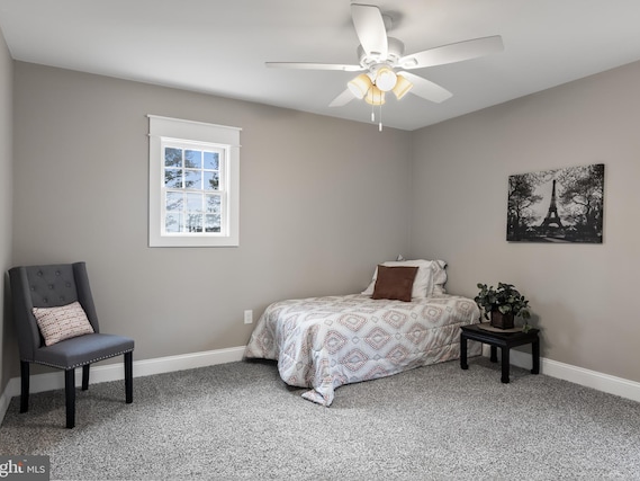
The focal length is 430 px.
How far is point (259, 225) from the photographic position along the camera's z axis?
405 cm

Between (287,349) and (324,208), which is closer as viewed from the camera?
(287,349)

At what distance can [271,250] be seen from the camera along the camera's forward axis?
4.12 metres

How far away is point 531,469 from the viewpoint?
6.82 feet

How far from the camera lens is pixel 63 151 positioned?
324cm

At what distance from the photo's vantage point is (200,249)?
3.78m

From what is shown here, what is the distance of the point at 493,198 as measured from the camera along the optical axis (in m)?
4.04

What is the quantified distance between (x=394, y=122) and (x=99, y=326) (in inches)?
136

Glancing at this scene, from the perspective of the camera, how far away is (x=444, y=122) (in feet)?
15.0

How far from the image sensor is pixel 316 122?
14.3 ft

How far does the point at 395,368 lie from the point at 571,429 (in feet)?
4.41

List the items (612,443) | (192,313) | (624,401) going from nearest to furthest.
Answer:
(612,443) < (624,401) < (192,313)

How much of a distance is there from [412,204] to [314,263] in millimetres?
1475

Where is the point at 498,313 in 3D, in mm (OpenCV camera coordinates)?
(1505, 615, 3533)

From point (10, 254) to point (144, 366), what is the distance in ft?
4.20

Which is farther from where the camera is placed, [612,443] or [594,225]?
[594,225]

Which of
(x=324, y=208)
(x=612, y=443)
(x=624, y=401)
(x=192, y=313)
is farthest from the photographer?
(x=324, y=208)

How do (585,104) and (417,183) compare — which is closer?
(585,104)

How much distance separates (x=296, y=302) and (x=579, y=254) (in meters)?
2.41

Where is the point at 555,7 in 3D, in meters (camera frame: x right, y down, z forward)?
(1.28, -1.27, 2.28)

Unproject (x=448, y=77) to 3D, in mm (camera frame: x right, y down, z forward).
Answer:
(1002, -1272, 3289)

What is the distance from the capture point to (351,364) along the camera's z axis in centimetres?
330

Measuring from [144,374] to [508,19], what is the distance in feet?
11.9
